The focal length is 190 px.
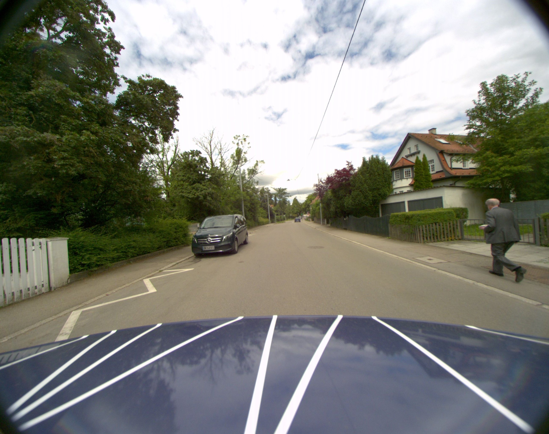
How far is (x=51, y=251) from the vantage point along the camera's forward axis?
503 cm

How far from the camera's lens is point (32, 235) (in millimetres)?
6484

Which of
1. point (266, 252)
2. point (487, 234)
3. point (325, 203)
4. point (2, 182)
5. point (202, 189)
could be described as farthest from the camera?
point (325, 203)

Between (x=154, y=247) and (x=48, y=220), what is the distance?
3.56 metres

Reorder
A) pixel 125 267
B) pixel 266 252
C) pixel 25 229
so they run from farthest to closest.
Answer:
1. pixel 266 252
2. pixel 125 267
3. pixel 25 229

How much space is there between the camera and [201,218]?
21.8m

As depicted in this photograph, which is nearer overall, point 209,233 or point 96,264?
point 96,264

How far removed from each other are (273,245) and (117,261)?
23.1ft

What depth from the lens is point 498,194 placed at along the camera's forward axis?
12.9 m

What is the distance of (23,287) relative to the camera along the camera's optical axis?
452 centimetres

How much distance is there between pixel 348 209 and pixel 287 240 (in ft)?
22.2

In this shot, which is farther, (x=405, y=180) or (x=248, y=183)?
(x=248, y=183)

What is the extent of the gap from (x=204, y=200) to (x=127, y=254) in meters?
13.3

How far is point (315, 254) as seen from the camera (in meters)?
8.27

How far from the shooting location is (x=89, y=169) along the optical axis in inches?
233

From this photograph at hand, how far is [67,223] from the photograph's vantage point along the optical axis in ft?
28.3

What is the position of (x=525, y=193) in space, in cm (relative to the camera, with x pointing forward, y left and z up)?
(1076, -1395, 142)

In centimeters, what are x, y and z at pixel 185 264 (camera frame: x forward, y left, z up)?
(781, 367, -184)

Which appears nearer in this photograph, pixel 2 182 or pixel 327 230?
pixel 2 182

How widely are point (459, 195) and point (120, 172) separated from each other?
1822cm

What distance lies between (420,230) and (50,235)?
1386 cm

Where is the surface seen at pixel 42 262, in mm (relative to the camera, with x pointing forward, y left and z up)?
(4906, 5934, -1108)

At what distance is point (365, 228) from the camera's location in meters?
14.0
